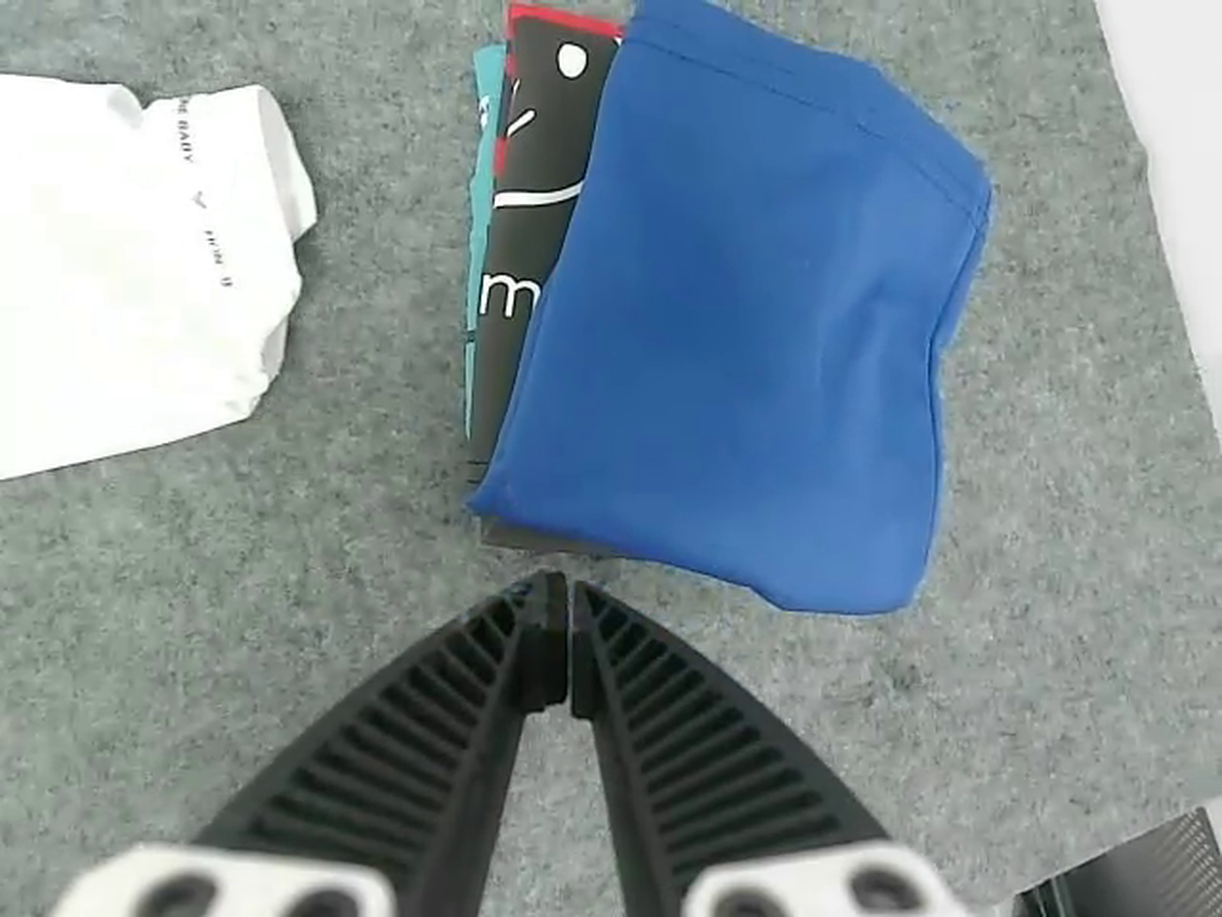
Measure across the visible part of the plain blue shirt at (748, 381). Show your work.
Real span ≈ 16.5 cm
Opposite edges: (687, 568), (854, 60)
Span in pixels = √((854 - 687)² + (568 - 60)²) = 535 px
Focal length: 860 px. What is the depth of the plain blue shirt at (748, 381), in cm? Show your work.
Depth = focal length × real span / span in pixels = 860 × 16.5 / 535 = 26.5 cm
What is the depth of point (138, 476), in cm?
28.4
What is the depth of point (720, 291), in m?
0.265
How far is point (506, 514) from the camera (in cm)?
26.1
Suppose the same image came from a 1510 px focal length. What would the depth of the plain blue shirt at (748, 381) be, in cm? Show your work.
Depth = focal length × real span / span in pixels = 1510 × 16.5 / 535 = 46.6 cm
